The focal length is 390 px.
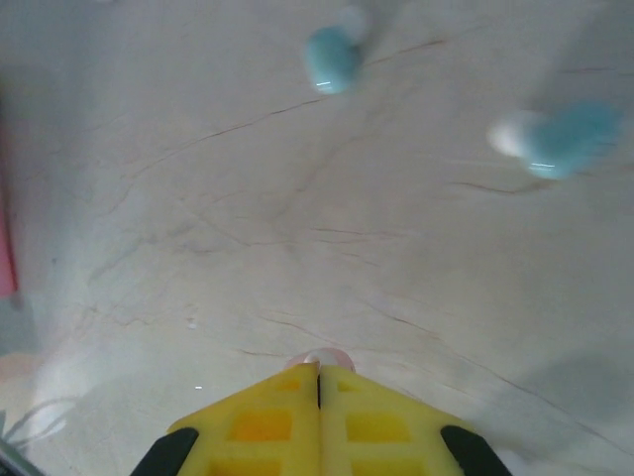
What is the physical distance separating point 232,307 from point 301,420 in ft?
0.389

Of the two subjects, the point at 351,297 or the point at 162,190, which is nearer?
the point at 351,297

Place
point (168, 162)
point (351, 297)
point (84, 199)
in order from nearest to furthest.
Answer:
point (351, 297), point (168, 162), point (84, 199)

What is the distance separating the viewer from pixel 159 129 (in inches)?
7.61

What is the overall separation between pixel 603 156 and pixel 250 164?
12.2 centimetres

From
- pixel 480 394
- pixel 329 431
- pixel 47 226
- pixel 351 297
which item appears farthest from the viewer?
pixel 47 226

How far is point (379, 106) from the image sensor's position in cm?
13.3

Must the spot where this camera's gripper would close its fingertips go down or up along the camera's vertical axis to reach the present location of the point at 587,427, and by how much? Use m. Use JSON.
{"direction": "down", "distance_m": 0.019}

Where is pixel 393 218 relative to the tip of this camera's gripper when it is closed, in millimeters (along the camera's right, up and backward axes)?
(27, 42, -41)

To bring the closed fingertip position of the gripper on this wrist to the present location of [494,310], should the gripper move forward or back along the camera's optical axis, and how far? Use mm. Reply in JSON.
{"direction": "forward", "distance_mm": 27}

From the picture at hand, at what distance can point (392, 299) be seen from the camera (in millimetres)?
137

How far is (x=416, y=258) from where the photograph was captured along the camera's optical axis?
13.2cm

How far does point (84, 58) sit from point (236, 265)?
0.158 metres

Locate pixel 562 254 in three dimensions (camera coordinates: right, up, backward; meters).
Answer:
(0.071, -0.004, -0.109)

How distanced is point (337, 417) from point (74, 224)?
0.239m

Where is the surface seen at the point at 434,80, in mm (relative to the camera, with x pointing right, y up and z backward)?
(39, 50, -123)

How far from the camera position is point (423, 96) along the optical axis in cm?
12.5

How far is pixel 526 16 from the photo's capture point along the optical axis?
0.355ft

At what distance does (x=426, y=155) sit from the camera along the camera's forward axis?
0.415 ft

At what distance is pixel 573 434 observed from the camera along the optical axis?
11.2cm

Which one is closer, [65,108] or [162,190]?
[162,190]

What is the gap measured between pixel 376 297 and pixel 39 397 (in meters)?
0.299

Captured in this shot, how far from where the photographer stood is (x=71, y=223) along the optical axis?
246 mm

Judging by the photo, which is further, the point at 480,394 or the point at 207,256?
the point at 207,256

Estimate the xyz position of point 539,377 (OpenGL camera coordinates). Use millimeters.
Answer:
(68, -41, -115)

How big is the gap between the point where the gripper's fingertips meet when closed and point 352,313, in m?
0.056

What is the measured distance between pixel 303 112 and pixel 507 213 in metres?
0.081
